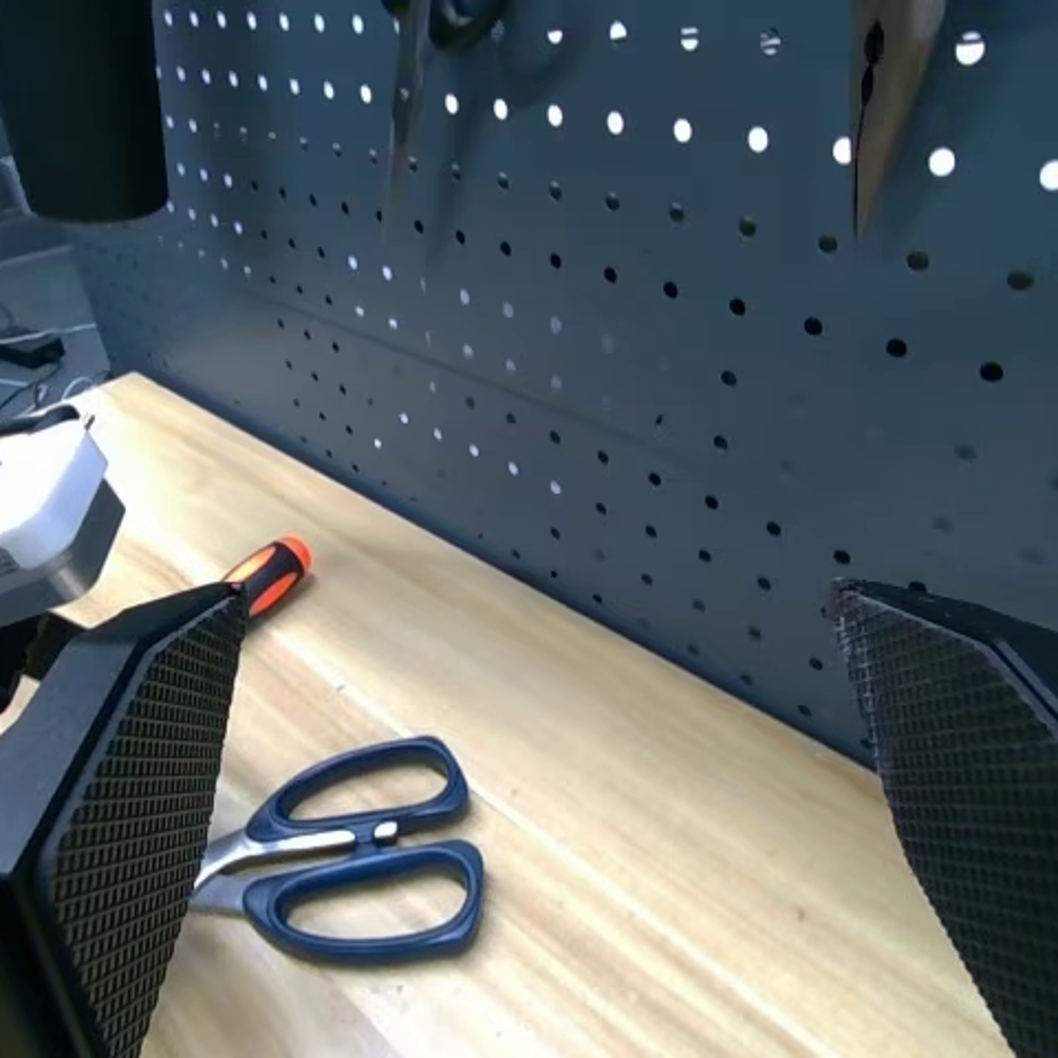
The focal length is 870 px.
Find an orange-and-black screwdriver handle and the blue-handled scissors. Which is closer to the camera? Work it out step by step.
Orange-and-black screwdriver handle: pixel (276, 567), depth ≈ 42.6 cm
Blue-handled scissors: pixel (263, 898), depth ≈ 30.9 cm
Compare the depths: 30.9 < 42.6
Closer to the camera: blue-handled scissors
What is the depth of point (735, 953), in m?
0.291
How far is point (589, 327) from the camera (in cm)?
34.1
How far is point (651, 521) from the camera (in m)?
0.372
